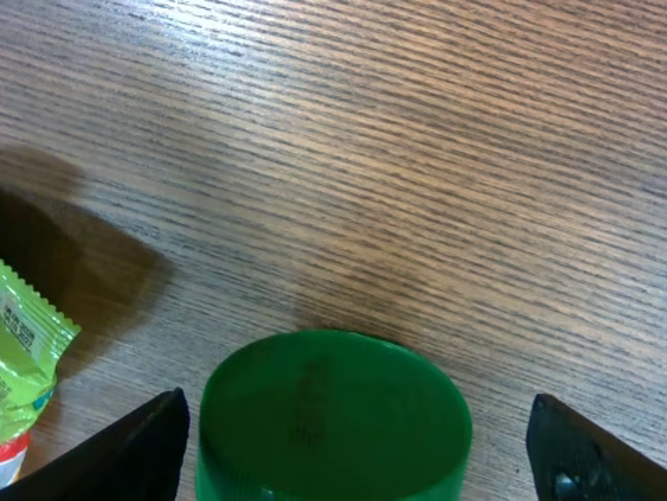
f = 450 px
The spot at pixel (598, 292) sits 12.5 cm from the camera.
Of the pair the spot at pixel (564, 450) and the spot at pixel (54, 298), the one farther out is the spot at pixel (54, 298).
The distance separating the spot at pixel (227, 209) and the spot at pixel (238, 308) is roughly 3.2 cm.
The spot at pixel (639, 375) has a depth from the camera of 13.0 cm.
